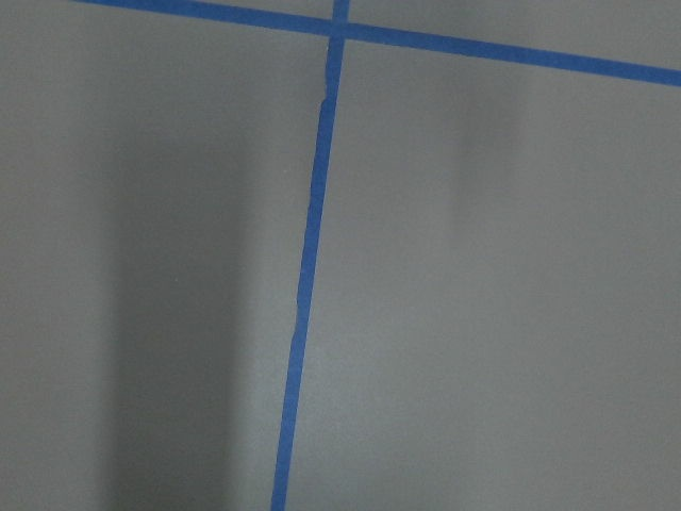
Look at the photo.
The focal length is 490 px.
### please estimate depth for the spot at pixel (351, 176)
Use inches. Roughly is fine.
13

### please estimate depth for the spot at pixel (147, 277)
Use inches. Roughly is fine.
13

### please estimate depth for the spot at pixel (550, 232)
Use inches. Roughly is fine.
13

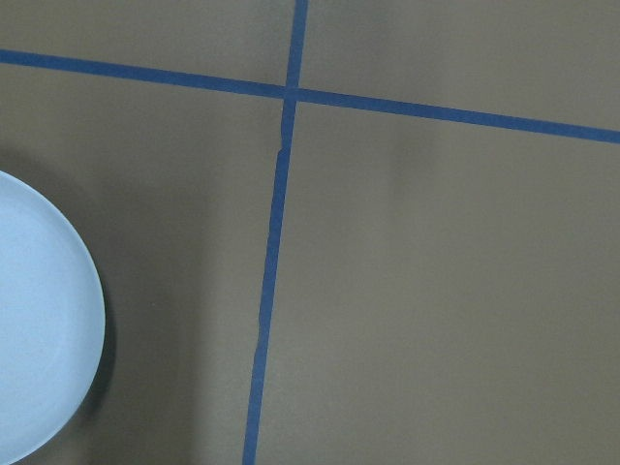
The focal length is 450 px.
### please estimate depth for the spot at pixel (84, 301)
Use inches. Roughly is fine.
13

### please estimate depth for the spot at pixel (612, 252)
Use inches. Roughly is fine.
15

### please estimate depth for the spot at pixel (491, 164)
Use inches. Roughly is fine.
15

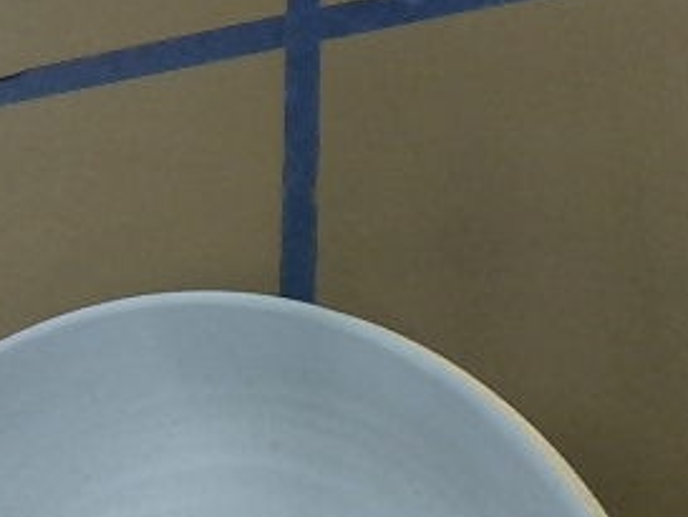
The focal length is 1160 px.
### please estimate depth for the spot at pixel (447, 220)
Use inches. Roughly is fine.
11

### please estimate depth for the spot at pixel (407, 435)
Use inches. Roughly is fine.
10

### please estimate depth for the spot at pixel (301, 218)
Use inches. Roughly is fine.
12

